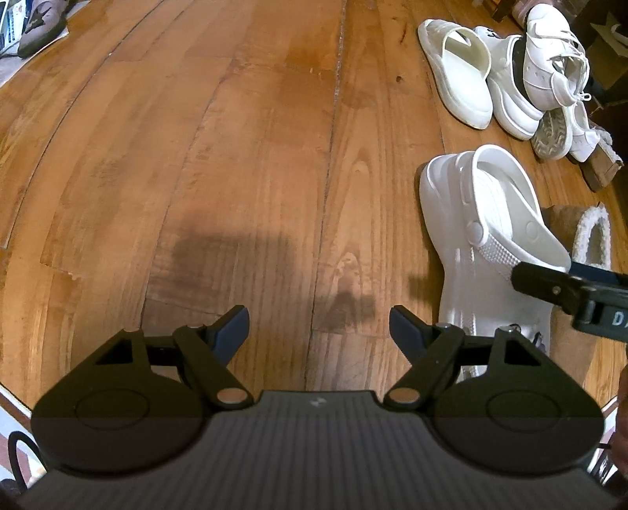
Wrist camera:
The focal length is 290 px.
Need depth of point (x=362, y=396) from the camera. About 2.4 in.
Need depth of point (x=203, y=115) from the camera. About 10.5 in.
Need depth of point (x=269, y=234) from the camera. About 9.6 in.
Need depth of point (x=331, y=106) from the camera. About 11.9 in.
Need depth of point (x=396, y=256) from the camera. About 10.2 in.
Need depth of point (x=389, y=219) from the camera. About 10.6 in.
